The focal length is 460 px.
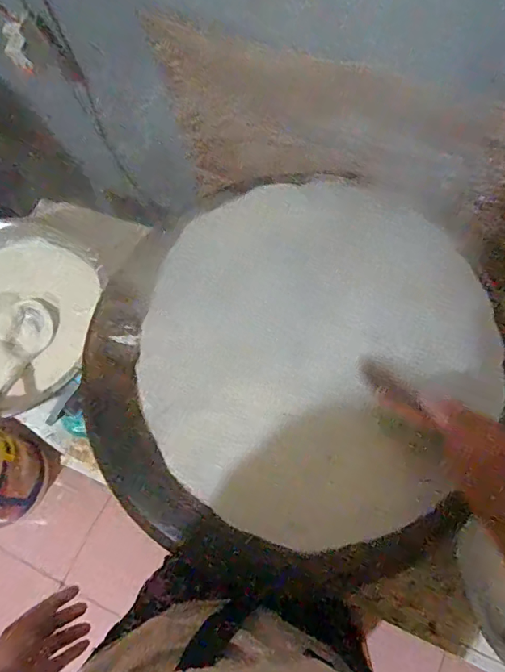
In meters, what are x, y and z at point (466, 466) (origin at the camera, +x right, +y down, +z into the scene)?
(0.236, 0.144, 0.495)

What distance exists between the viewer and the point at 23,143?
2.915 feet

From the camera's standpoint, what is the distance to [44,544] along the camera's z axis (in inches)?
52.48

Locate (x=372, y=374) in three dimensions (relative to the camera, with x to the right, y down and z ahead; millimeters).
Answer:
(147, 47, 553)

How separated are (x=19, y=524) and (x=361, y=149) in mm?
1312

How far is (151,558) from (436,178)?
123.1 centimetres

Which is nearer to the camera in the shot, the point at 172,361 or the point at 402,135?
the point at 172,361

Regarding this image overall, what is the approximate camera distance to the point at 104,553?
1.339 m

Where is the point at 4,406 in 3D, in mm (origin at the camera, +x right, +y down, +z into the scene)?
(-406, 115, 789)

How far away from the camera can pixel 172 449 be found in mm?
557

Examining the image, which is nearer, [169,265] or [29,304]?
[169,265]

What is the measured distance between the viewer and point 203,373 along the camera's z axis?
58.6 cm

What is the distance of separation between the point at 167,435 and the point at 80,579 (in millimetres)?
1006

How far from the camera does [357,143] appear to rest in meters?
0.697

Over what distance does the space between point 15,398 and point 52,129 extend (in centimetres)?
51.3

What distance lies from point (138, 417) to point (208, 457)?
0.101 metres

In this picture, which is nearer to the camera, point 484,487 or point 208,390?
point 484,487

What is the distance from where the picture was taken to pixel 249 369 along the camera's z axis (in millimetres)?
580

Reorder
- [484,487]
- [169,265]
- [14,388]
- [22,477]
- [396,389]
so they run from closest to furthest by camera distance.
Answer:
[484,487], [396,389], [169,265], [14,388], [22,477]

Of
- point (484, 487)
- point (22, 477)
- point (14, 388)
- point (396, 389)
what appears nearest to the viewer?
point (484, 487)

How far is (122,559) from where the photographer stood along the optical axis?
134.0 cm

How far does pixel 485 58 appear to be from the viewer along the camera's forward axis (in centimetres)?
60.5

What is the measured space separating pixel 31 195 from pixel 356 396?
770 mm
